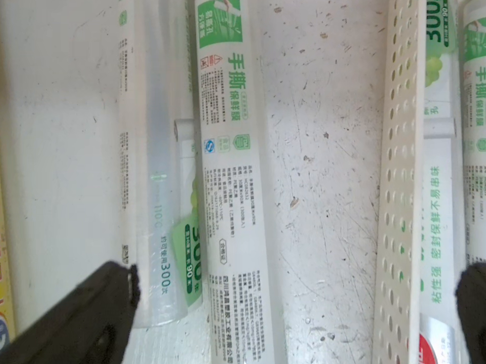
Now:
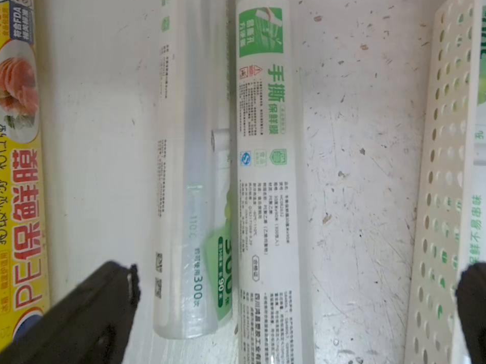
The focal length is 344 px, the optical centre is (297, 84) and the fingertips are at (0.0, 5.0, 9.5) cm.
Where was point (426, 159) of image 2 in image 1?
[386, 138]
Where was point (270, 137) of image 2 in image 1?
[232, 123]
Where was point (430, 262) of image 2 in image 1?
[392, 233]
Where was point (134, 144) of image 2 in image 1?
[96, 143]
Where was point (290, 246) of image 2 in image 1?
[256, 227]
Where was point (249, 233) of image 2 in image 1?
[215, 218]
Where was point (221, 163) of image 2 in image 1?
[185, 153]
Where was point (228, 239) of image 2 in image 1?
[196, 227]
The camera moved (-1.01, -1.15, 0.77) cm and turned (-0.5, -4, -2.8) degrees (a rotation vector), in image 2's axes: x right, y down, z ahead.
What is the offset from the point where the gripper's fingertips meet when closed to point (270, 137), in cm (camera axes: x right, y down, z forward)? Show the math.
Match in image 1: (232, 123)
Lens distortion: small
Without the rotation = (232, 123) rotated by (0.5, 4, 2.8) degrees = (255, 117)
Parallax in y = 117 - 137 = -20 px
Pixels from centre = 117 - 84 = 33 px
Depth = (focal length · move down - pixels from centre · move ahead) / parallax = (344 · (-1.15) - 33 · 0.77) / (-20) = (-395.6 - 25.41) / (-20) = -421.01 / (-20) = 21.1 cm
Right of the camera ≈ -1.7 cm
Down from the camera ≈ 3.1 cm
From the fingertips = (right, down, depth) - fingertips = (-1.7, 3.1, 21.1) - (0.0, 5.0, 9.5) = (-1.7, -1.9, 11.6) cm
Between the fingers? no
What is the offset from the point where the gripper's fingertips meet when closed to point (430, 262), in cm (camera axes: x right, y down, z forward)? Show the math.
Match in image 1: (392, 233)
Lens distortion: small
Without the rotation = (392, 233) rotated by (0.5, 4, 2.8) degrees = (410, 238)
Parallax in y = 238 - 262 = -24 px
Pixels from centre = 238 - 84 = 154 px
Depth = (focal length · move down - pixels from centre · move ahead) / parallax = (344 · (-1.15) - 154 · 0.77) / (-24) = (-395.6 - 118.58) / (-24) = -514.18 / (-24) = 21.4 cm
Right of the camera ≈ 8.4 cm
Down from the camera ≈ 10.4 cm
From the fingertips = (right, down, depth) - fingertips = (8.4, 10.4, 21.4) - (0.0, 5.0, 9.5) = (8.4, 5.4, 11.9) cm
Between the fingers? no
